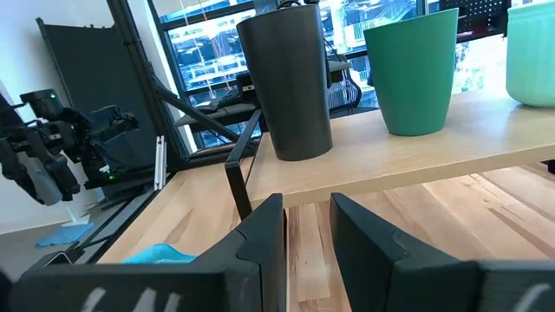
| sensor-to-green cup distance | 8.9 in. |
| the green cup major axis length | 4.1 in. |
